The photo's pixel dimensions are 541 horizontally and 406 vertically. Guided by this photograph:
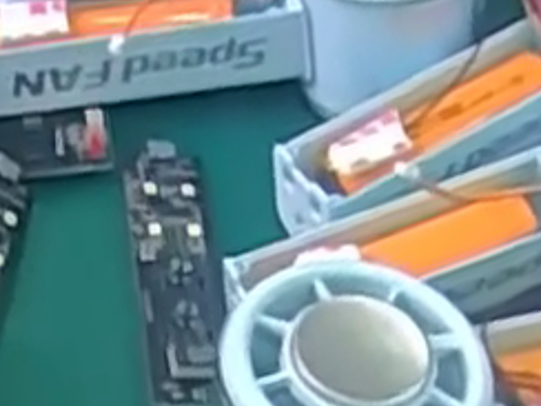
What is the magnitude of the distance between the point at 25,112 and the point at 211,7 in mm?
61

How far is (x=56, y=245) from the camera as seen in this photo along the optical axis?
0.400 m

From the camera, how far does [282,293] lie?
0.317 m

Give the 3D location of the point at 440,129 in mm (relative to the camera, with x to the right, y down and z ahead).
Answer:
(45, -20, 397)

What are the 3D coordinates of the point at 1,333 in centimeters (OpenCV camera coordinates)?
(-7.0, 3.4, 37.9)

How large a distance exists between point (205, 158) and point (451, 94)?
7.5 centimetres

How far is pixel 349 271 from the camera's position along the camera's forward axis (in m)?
0.326

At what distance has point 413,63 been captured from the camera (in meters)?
0.408

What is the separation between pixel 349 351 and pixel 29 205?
0.417ft

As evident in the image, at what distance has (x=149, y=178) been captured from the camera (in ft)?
1.356

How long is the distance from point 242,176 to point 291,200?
1.78 inches

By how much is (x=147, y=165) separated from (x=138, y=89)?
2.5 centimetres

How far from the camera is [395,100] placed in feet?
1.329

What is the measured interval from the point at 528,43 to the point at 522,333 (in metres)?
0.101

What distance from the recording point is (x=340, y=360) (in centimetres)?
31.3

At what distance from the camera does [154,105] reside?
1.429ft

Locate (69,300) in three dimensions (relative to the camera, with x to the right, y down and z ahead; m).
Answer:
(-0.053, 0.026, 0.386)

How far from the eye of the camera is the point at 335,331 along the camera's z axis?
31.5 cm
